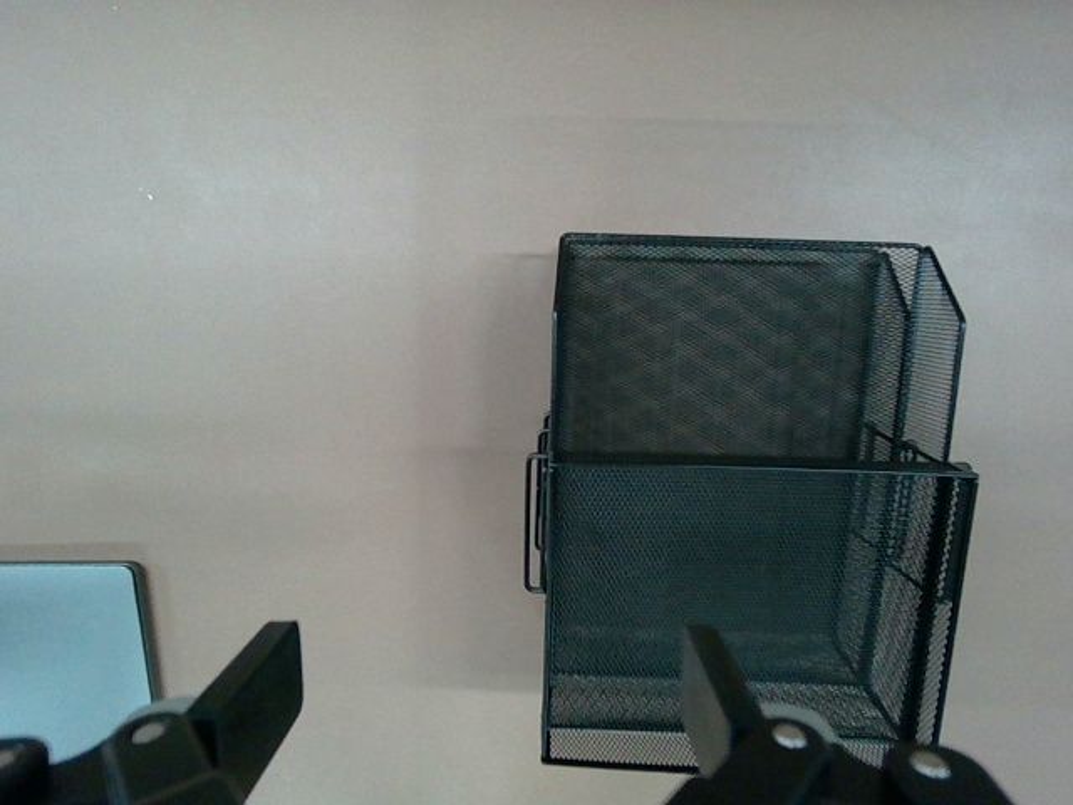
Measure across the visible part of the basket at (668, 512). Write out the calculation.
Physical span ≈ 25.9 cm
Edges: (528, 499), (972, 512)
Span in pixels = √((972 − 528)² + (512 − 499)²) = 444 px
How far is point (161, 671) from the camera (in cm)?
58.0
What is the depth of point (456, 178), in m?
0.495
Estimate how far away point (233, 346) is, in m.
0.524
